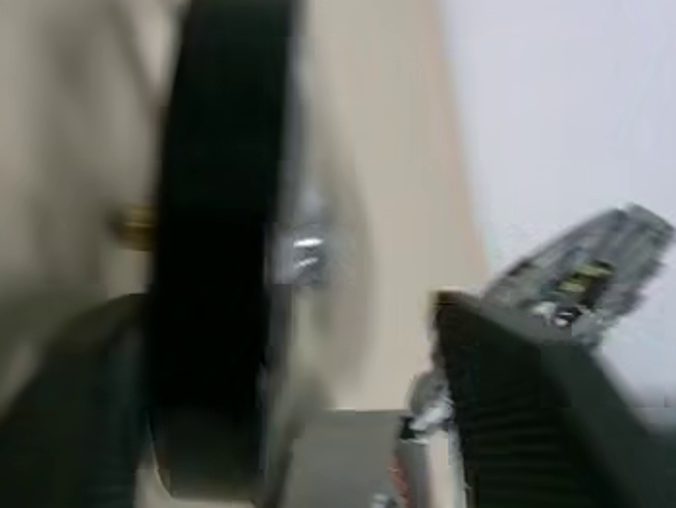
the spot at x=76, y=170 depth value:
0.11 meters.
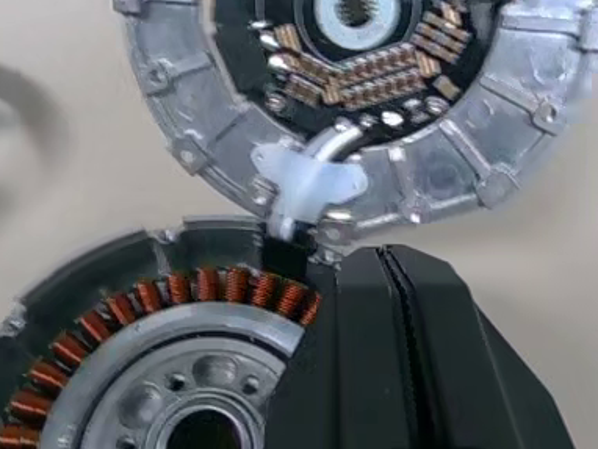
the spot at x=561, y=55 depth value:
0.11 meters.
